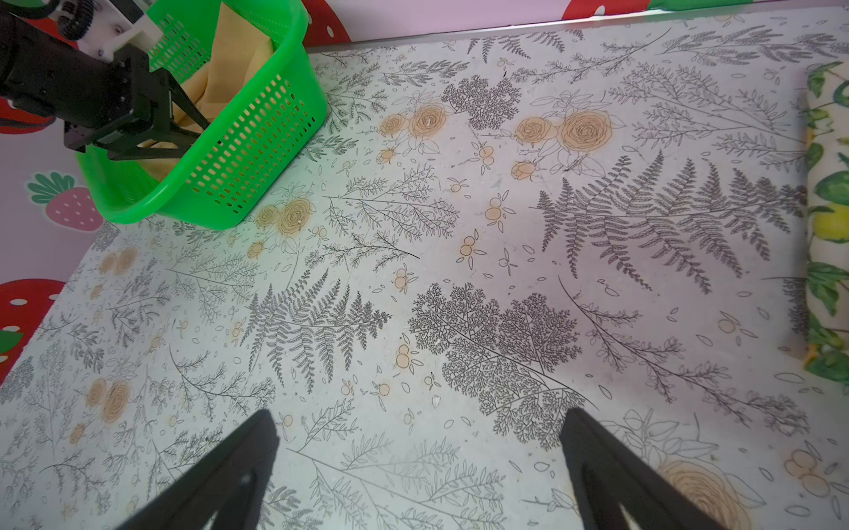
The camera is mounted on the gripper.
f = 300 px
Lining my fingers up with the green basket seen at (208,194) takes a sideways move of 21 cm left.
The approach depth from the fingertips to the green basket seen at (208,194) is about 23 cm.
